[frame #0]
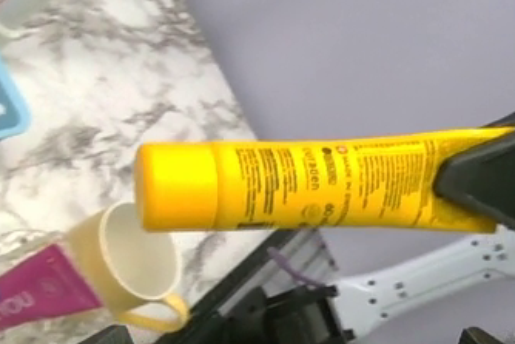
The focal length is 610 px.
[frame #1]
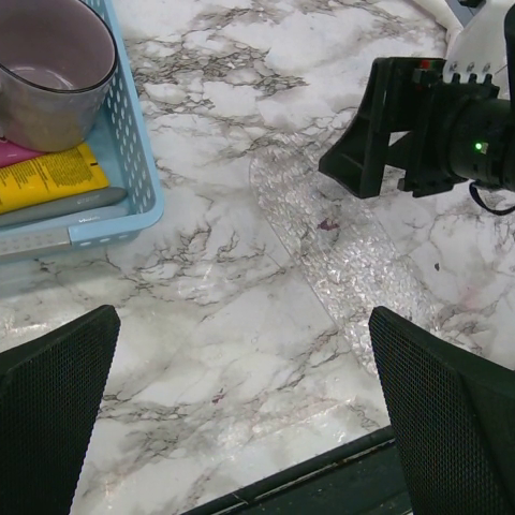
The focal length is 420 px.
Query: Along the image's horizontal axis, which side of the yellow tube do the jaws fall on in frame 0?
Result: Left.
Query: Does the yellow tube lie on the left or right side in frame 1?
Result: Left.
